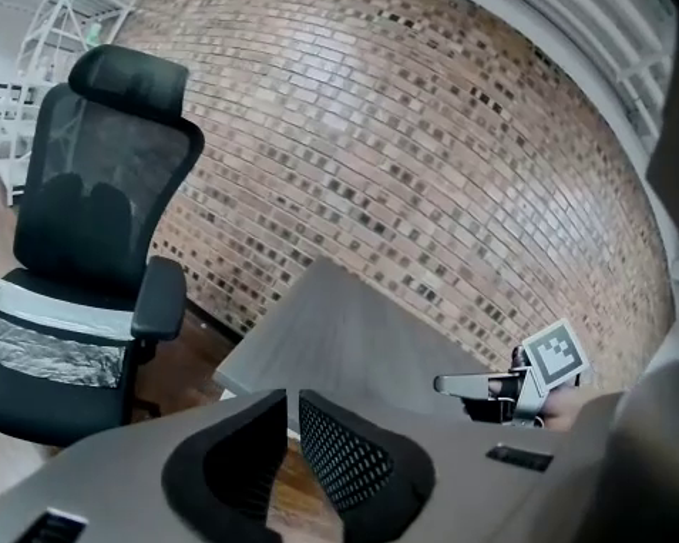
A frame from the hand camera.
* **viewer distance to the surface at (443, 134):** 0.812m
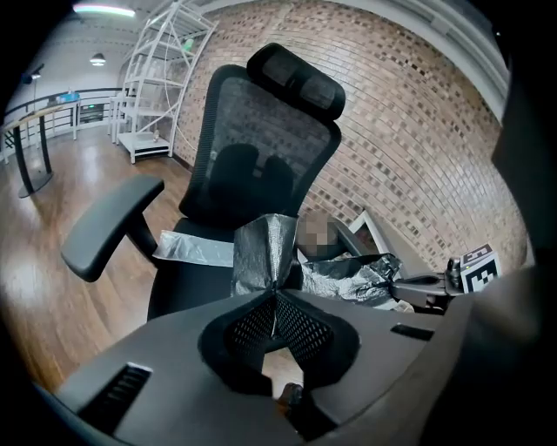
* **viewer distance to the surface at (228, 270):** 0.379m
